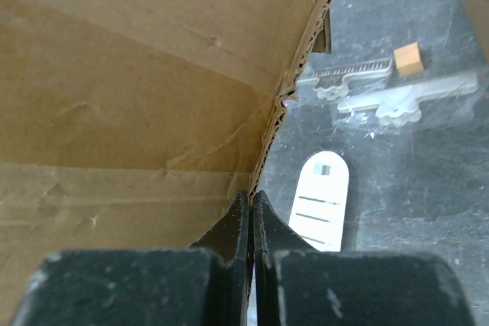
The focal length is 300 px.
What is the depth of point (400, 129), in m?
0.34
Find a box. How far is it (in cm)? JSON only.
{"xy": [161, 80], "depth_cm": 10.3}
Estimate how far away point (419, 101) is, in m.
0.33
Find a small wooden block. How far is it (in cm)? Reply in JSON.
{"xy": [408, 56], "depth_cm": 32.7}
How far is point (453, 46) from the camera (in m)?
0.32
